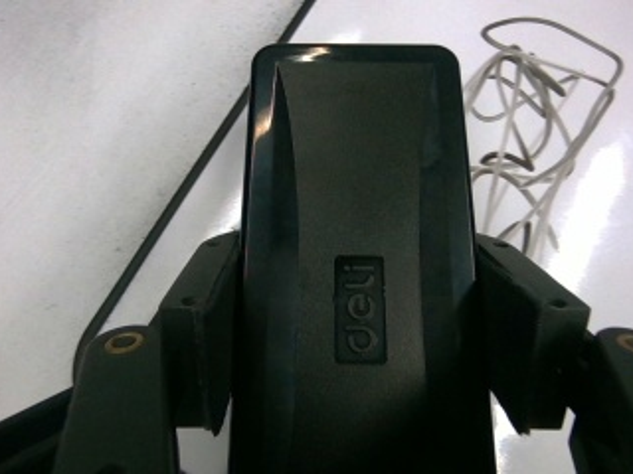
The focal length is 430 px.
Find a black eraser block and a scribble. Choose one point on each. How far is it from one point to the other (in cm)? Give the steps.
Black eraser block: pixel (361, 259), depth: about 7.9 cm
Scribble: pixel (531, 149), depth: about 12.4 cm
Difference across the image: about 6.2 cm
Depth difference = 12.4 - 7.9 = 4.5 cm
Distance = sqrt(difference across the image^2 + depth difference^2) = sqrt(6.2^2 + 4.5^2) = 7.7 cm
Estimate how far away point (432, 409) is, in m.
0.073
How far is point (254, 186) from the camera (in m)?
0.083
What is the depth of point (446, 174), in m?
0.083
